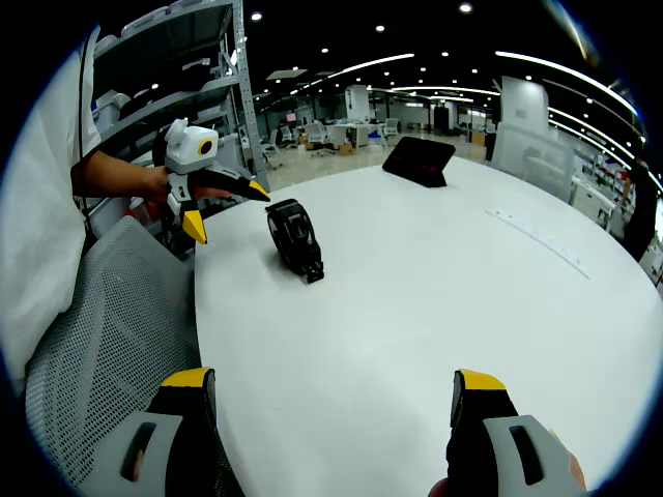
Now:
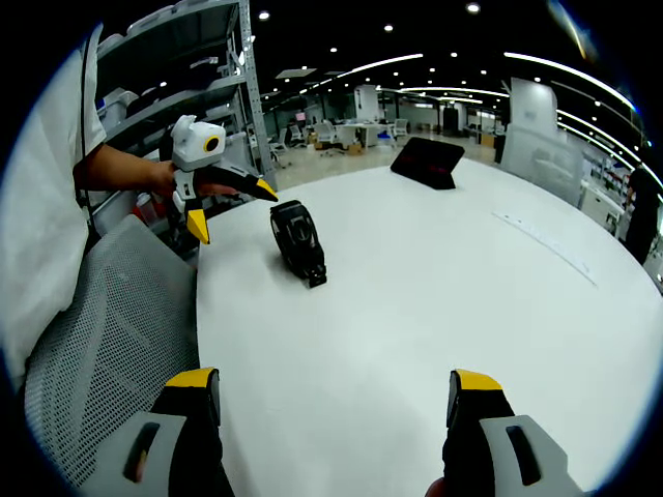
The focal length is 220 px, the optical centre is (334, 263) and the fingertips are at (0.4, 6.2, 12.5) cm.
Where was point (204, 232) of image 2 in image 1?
[201, 232]
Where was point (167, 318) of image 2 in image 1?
[164, 318]
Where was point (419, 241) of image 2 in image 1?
[413, 238]
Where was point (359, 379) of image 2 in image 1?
[358, 378]
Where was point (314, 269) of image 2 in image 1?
[311, 266]
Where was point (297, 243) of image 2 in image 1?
[295, 241]
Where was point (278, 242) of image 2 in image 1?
[275, 241]
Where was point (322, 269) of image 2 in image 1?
[319, 266]
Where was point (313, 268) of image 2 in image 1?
[310, 265]
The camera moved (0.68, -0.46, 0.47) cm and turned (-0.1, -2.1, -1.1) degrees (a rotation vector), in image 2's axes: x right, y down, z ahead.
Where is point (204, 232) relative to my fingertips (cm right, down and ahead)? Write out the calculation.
In image 1: (201, 232)
Lens distortion: too large to triangulate
Estimated depth ≈ 25.9 cm
Right of the camera ≈ -17.6 cm
Down from the camera ≈ -4.2 cm
From the fingertips = (right, down, depth) - fingertips = (-17.6, -4.2, 25.9) - (0.4, 6.2, 12.5) = (-18.0, -10.4, 13.4) cm
Would the fingertips close on that exact spot? no
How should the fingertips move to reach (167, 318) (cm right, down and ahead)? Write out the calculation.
In image 1: (164, 318)
Lens distortion: too large to triangulate
Estimated depth ≈ 21.9 cm
Right of the camera ≈ -21.8 cm
Down from the camera ≈ 7.2 cm
From the fingertips = (right, down, depth) - fingertips = (-21.8, 7.2, 21.9) - (0.4, 6.2, 12.5) = (-22.2, 1.0, 9.4) cm
Would the fingertips close on that exact spot? no
